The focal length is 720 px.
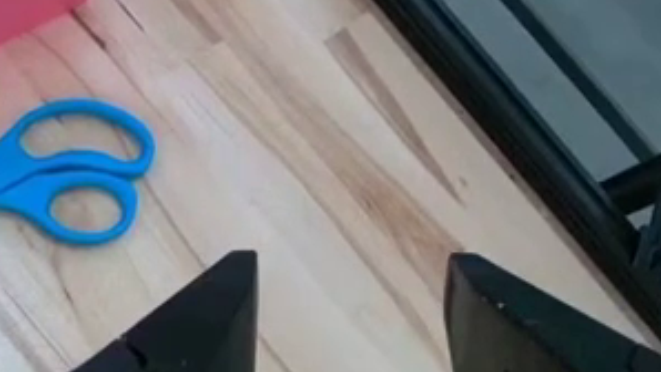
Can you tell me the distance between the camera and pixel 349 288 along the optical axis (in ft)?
1.01

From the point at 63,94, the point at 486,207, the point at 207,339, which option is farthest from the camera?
the point at 486,207

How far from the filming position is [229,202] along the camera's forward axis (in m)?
0.29

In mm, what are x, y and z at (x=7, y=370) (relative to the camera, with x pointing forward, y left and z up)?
(231, 105, -60)

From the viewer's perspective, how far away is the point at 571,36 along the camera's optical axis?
81.04 inches

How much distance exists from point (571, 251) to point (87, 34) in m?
0.26

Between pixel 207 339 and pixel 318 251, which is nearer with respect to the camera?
pixel 207 339

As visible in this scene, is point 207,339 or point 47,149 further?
point 47,149

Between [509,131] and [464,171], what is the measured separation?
35mm

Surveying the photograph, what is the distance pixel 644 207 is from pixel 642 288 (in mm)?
58

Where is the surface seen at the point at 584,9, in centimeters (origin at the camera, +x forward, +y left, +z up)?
(214.7, -74.5, 52.2)

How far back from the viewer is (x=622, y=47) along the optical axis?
215.9 centimetres

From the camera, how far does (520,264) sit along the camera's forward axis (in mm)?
362

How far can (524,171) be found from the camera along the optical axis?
386 mm

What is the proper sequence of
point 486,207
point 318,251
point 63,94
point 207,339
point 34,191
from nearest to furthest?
point 207,339 < point 34,191 < point 63,94 < point 318,251 < point 486,207

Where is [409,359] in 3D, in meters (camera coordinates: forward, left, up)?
(0.309, -0.033, -0.073)

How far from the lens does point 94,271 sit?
257 millimetres

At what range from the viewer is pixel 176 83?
0.30 meters

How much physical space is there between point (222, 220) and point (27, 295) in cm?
8.1

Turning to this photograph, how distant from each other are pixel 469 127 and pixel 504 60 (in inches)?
61.90

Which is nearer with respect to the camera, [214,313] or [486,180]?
[214,313]

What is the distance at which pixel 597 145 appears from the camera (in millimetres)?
1924

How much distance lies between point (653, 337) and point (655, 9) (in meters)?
2.23
